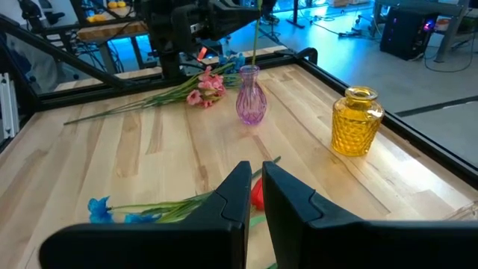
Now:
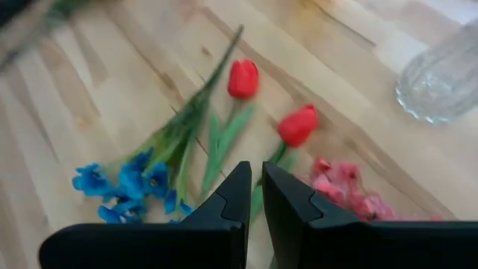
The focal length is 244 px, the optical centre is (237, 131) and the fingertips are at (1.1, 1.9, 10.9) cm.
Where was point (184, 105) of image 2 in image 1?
[205, 193]
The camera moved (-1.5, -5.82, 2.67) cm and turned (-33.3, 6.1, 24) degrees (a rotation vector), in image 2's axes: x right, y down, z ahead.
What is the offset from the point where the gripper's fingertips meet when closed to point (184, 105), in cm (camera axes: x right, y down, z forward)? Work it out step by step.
Same point in image 1: (205, 193)
Lens distortion: small
With the camera's turn undone = (205, 193) rotated by (33.3, -6.1, -24) degrees = (176, 65)
Parallax in y = 65 - 105 = -40 px
Pixels from centre = 65 - 131 = -66 px
Depth = (focal length * move down - pixels from centre * move ahead) / parallax = (244 * (-5.82) - (-66) * 2.67) / (-40) = (-1420.08 - (-176.22)) / (-40) = -1243.86 / (-40) = 31.1 cm
Right of the camera = (x - centre x) * depth / focal length = (184 - 237) * 31.1 / 244 = -6.8 cm
Down from the camera = (y - centre y) * depth / focal length = (105 - 131) * 31.1 / 244 = -3.3 cm
From the fingertips = (right, down, depth) - fingertips = (-6.8, -3.3, 31.1) - (1.1, 1.9, 10.9) = (-7.9, -5.2, 20.2) cm
Would closing now pinch that exact spot? no
